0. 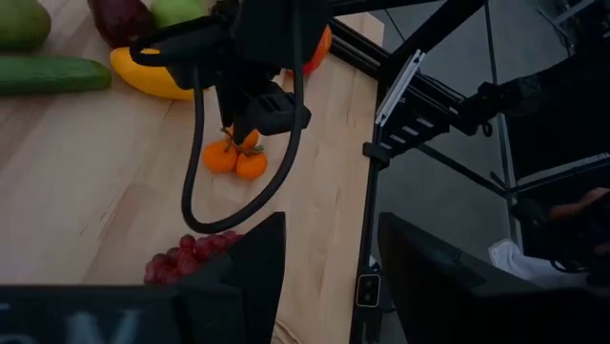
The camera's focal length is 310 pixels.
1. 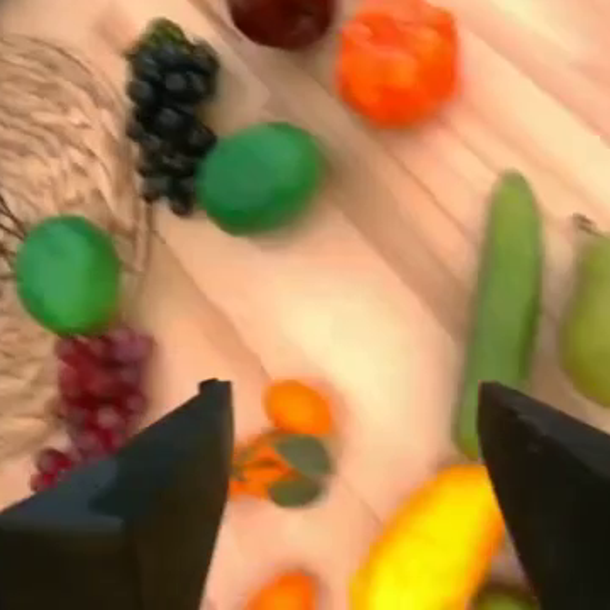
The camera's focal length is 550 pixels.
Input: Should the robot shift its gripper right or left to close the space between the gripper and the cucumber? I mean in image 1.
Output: Right.
